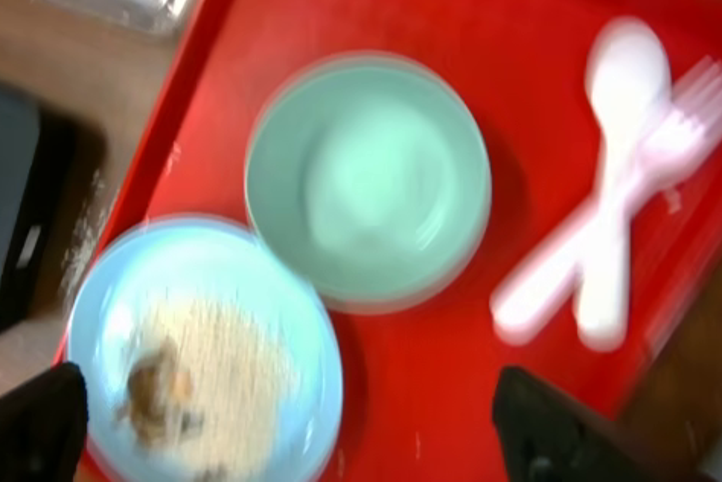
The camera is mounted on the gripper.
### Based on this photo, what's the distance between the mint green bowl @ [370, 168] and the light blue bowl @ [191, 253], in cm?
The estimated distance from the light blue bowl @ [191, 253] to the mint green bowl @ [370, 168] is 12.5 centimeters.

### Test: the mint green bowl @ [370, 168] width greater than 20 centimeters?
nope

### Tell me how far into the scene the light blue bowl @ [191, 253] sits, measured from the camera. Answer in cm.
Relative to the camera, the light blue bowl @ [191, 253] sits at a depth of 31.6 centimeters.

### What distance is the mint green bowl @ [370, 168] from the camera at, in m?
The mint green bowl @ [370, 168] is at a depth of 0.286 meters.

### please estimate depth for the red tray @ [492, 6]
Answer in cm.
In camera coordinates, the red tray @ [492, 6] has a depth of 26.8 centimeters.

